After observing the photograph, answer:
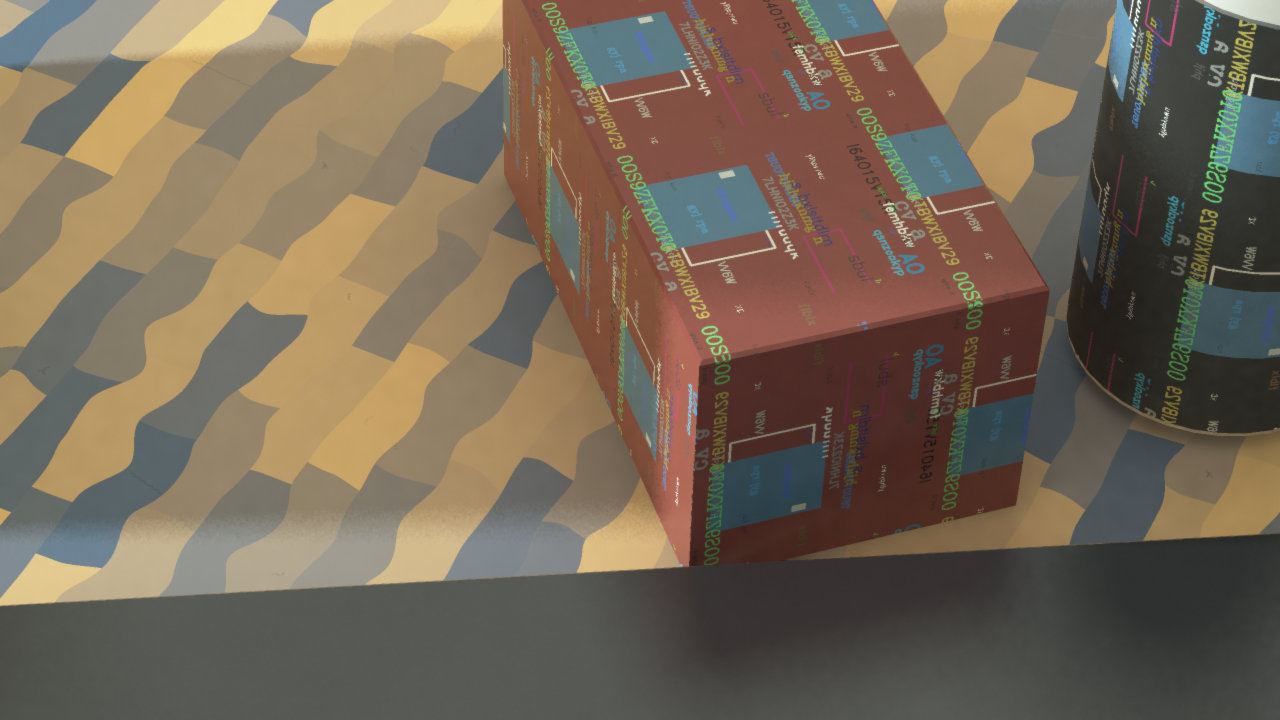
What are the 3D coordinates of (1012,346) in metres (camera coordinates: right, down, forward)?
(0.076, -0.003, 0.648)

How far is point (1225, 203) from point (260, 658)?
21.7cm

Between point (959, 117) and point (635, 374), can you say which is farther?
point (959, 117)

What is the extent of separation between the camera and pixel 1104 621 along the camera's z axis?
2.121 ft

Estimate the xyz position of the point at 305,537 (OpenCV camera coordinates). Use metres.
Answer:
(-0.071, 0.038, 0.674)

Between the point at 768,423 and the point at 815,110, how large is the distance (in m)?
0.076

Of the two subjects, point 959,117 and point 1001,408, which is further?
point 959,117

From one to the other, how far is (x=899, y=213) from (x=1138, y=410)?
3.31 inches

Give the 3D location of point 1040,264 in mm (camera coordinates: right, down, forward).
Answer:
(94, -22, 740)

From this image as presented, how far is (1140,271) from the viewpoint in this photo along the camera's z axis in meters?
0.676

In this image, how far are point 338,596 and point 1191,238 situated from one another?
0.192 meters

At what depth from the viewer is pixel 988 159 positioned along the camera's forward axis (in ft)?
2.515

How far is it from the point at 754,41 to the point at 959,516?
11.3cm

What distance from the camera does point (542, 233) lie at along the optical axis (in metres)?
0.730

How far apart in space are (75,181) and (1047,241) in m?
0.231

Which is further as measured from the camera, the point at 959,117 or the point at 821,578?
the point at 959,117

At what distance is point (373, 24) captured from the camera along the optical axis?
2.618 ft

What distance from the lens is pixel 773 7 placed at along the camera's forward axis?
2.300 ft

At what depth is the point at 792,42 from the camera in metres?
0.693

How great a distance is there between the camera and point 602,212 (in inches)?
26.42

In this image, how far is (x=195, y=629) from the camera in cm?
63.9
